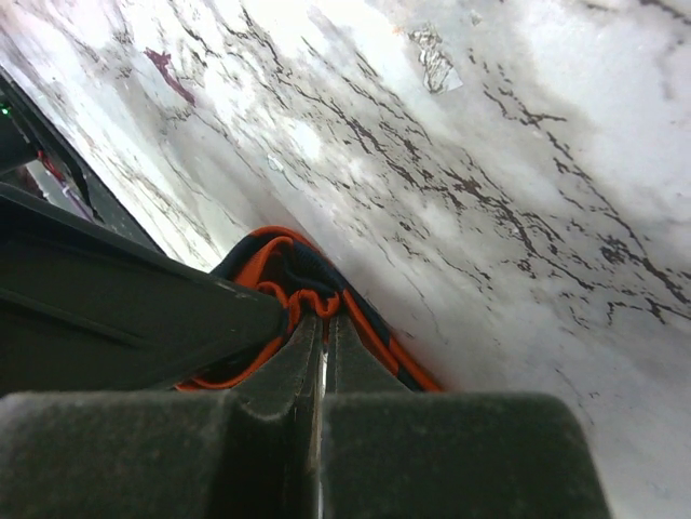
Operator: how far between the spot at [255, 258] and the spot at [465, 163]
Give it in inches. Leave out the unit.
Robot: 3.4
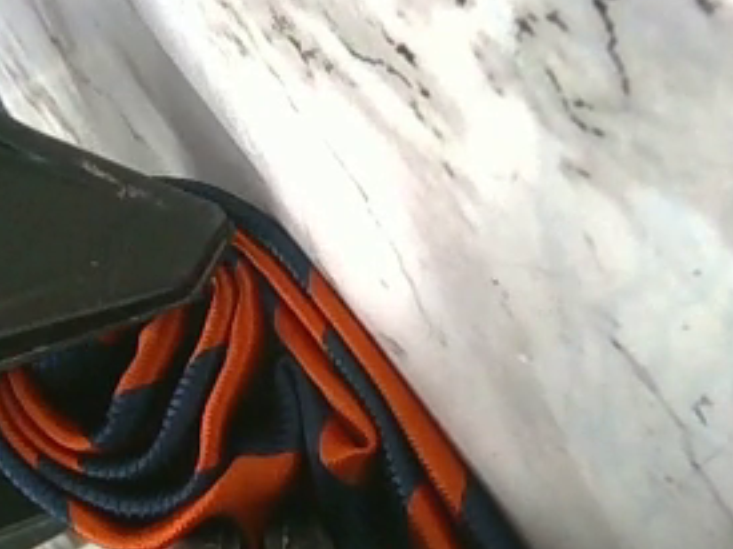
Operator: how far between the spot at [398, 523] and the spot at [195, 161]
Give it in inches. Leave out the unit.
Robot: 2.7
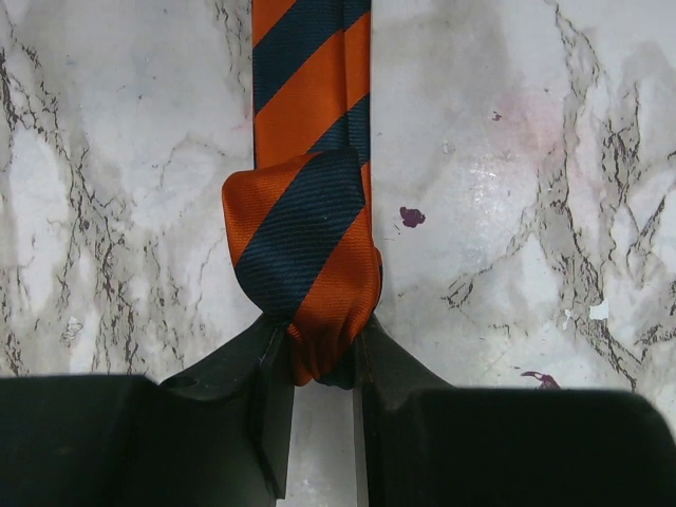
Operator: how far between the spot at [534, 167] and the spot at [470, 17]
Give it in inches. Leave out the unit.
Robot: 2.5
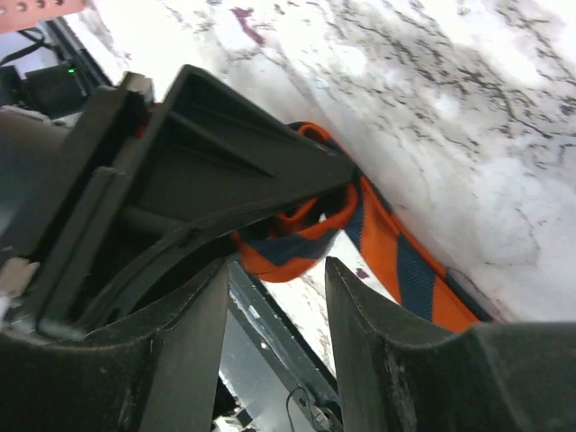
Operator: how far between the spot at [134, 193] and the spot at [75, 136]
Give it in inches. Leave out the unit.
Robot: 1.1
